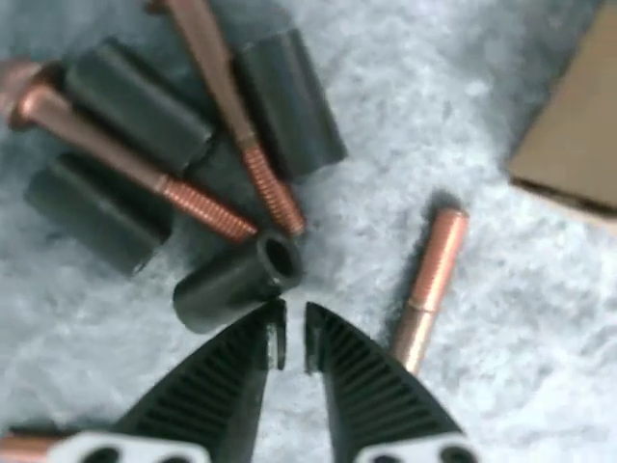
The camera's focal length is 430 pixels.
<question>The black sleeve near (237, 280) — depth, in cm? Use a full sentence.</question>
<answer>From where the picture was taken, the black sleeve near (237, 280) is about 11.1 centimeters away.</answer>
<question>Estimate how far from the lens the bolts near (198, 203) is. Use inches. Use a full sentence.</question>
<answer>The camera sees the bolts near (198, 203) at a depth of 4.6 inches.</answer>
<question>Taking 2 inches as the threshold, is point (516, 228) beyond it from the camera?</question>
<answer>Yep</answer>
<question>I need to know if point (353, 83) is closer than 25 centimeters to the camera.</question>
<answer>Yep</answer>
